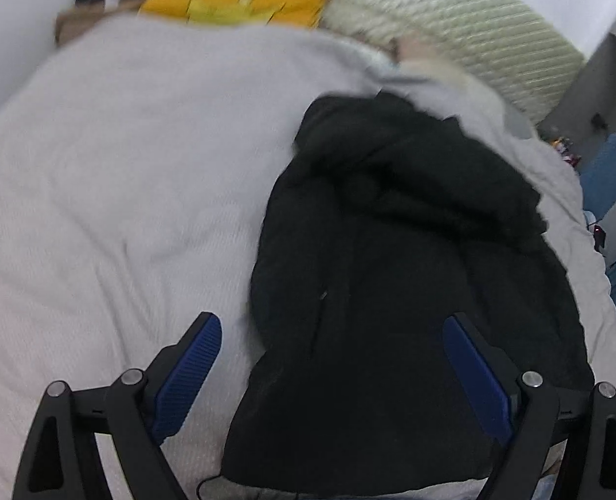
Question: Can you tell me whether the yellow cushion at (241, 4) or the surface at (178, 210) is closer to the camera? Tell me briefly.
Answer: The surface at (178, 210) is nearer.

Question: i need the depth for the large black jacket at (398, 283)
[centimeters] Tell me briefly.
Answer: Roughly 29.7 cm from the viewpoint.

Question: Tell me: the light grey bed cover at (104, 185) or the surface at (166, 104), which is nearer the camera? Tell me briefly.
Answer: The light grey bed cover at (104, 185) is closest.

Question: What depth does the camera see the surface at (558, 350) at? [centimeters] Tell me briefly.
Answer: Close to 29.2 cm.

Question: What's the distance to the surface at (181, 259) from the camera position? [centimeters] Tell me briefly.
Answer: The surface at (181, 259) sits about 30.1 cm away.

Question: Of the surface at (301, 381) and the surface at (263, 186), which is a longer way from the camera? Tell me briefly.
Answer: That's the surface at (263, 186).

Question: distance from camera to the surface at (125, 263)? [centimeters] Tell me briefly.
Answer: About 27.4 cm from the camera.

